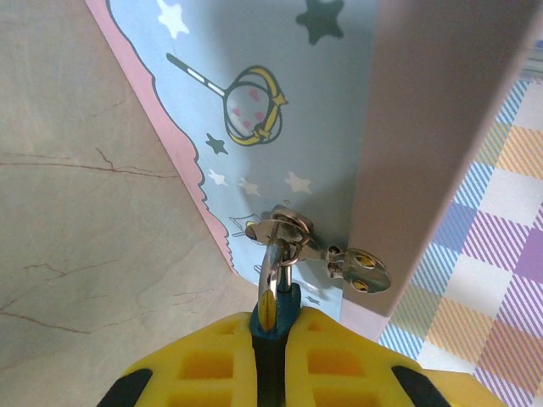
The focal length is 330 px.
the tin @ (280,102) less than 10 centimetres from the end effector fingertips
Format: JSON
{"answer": true}

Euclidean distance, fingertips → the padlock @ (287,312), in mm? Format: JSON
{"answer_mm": 13}

